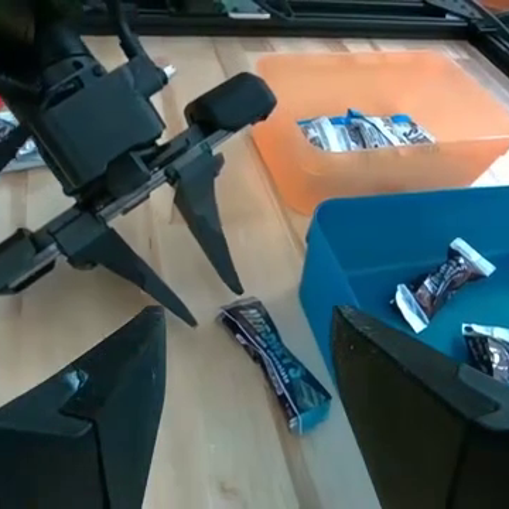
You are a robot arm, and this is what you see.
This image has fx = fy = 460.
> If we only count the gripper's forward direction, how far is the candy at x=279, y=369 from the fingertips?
The candy at x=279, y=369: 11.2 centimeters.
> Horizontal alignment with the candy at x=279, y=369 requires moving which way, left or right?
Right for the candy at x=279, y=369.
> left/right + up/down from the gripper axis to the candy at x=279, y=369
You'd move 2.2 centimeters right and 8.9 centimeters down.
